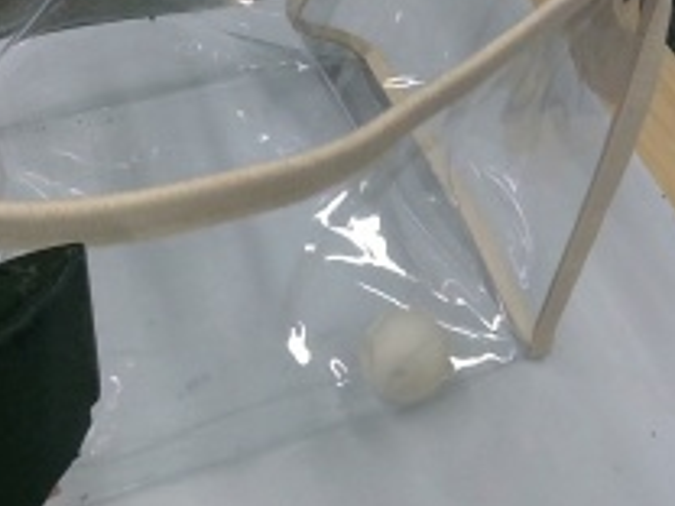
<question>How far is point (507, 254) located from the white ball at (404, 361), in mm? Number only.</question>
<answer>83</answer>
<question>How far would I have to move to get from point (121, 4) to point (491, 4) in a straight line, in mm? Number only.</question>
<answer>235</answer>
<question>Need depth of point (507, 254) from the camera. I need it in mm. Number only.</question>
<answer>362</answer>
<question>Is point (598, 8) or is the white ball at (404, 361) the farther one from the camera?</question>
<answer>white ball at (404, 361)</answer>
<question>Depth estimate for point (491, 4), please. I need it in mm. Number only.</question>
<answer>461</answer>
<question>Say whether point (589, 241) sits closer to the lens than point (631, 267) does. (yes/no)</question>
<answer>yes</answer>
